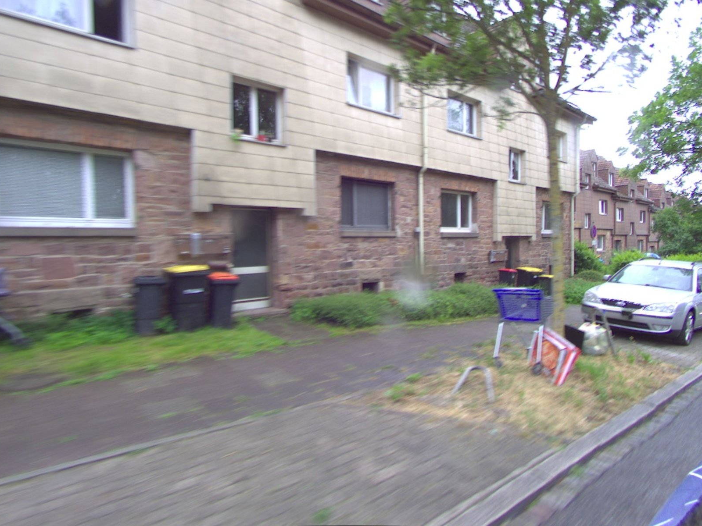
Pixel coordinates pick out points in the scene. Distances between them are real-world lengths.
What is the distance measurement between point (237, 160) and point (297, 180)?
1.31m

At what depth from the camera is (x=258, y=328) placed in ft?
24.7

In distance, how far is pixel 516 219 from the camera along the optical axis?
14.3 meters

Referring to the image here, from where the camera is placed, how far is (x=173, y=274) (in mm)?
6771

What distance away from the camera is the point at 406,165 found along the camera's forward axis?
1103 centimetres

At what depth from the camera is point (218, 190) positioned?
7625 millimetres

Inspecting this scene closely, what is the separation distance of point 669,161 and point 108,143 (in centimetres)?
1671

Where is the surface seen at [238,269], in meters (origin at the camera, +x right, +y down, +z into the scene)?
(-2.16, 0.12, 8.36)

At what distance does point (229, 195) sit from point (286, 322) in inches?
95.9

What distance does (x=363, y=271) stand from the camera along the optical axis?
1010 cm

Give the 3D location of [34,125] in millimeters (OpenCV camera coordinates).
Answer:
(-4422, -1850, 6080)

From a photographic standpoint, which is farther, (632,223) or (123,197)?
(632,223)

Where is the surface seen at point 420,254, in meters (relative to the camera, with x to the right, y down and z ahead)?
(1.82, -0.21, 11.43)

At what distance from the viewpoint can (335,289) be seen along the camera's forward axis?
9.55 m

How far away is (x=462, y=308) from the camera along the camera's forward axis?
32.7 feet

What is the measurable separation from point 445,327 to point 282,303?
3.24 metres

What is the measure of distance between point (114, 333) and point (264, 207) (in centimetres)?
353

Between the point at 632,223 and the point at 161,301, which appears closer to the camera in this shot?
the point at 161,301

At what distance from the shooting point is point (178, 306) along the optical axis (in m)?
6.86

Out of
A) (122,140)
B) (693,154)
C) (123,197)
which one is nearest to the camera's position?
(122,140)

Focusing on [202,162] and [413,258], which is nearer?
[202,162]

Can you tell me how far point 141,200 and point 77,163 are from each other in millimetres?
1005

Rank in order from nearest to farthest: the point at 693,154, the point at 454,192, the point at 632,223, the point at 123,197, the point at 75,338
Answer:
the point at 75,338, the point at 123,197, the point at 454,192, the point at 693,154, the point at 632,223
